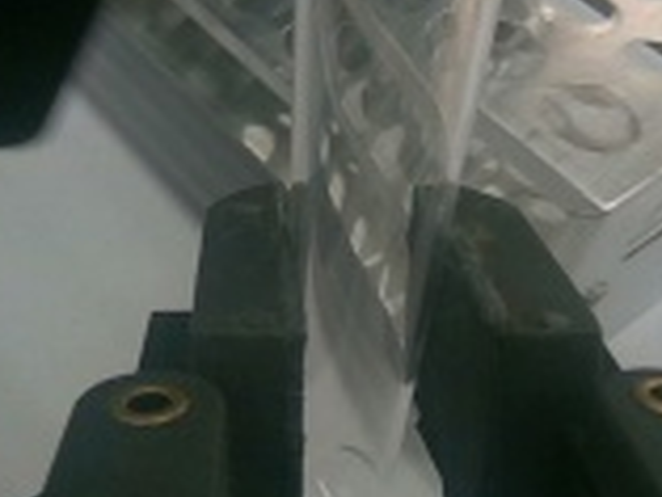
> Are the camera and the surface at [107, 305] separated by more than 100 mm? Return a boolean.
True
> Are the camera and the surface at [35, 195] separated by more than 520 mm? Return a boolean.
False
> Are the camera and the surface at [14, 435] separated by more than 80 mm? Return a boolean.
True
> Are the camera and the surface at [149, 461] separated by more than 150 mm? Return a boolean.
False
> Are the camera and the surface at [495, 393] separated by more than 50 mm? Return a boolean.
True
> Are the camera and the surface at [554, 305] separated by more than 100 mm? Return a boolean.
False
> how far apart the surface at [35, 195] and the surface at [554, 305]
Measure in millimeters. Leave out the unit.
181
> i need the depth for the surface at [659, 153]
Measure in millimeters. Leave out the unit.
164
